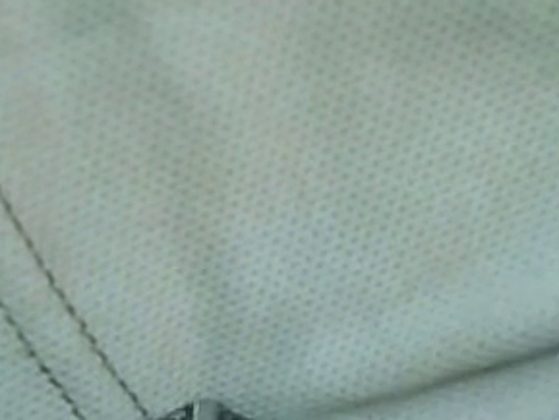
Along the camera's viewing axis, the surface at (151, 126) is 13.7 cm out.
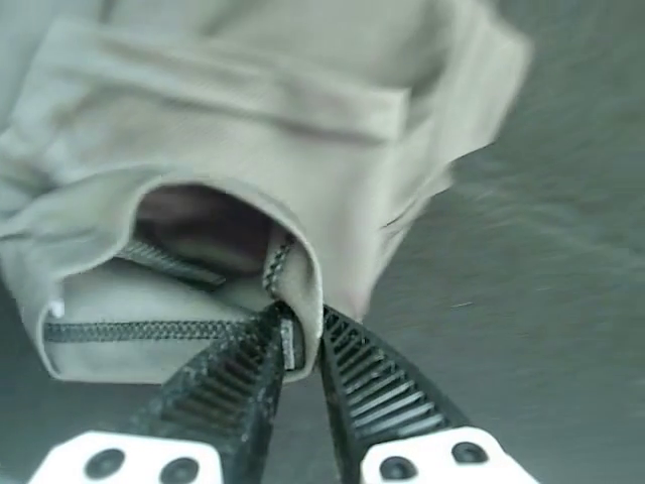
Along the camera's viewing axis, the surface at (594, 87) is 19.8 cm out.
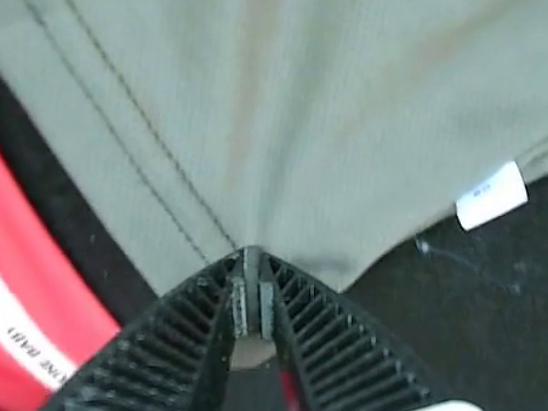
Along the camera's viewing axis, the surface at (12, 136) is 14.4 cm out.
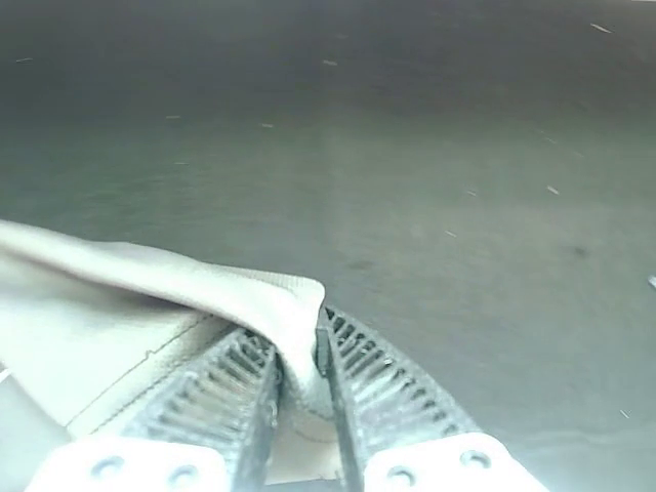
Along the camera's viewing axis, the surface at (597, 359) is 28.8 cm out.
